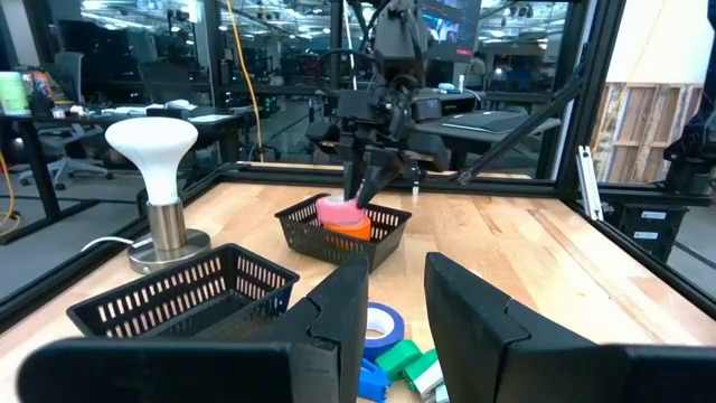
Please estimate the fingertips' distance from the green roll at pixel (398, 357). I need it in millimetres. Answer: About 217 millimetres straight-line.
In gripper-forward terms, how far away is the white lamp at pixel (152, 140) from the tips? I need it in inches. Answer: I'd say 11.8 inches.
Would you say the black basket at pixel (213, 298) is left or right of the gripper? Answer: Confirmed: left.
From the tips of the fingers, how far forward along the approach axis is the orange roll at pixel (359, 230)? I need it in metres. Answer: About 0.333 metres along the axis.
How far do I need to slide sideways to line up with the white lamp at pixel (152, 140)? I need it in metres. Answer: It's 0.241 metres to the left.
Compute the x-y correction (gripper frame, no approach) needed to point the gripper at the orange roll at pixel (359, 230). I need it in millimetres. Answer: Move 13 millimetres to the left and 133 millimetres down.
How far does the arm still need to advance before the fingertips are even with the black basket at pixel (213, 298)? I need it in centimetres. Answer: About 23.4 centimetres, forward only.
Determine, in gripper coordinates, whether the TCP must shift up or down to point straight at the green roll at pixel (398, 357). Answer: In the end effector's frame, pointing straight at the green roll at pixel (398, 357) requires the gripper to move down.
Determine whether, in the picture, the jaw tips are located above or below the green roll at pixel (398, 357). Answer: The jaw tips appear above the green roll at pixel (398, 357) in the picture.
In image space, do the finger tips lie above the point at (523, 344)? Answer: Yes.
